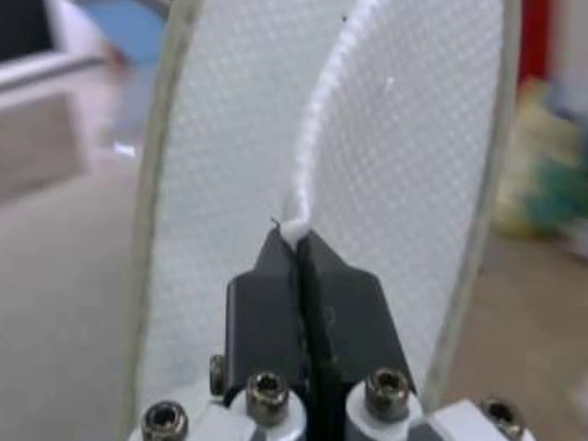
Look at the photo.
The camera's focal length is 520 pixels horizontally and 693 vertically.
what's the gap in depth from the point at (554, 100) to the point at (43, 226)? 0.49 m
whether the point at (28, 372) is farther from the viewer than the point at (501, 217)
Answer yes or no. no
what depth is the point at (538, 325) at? 1.14 m
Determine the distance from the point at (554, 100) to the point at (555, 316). 0.52 m
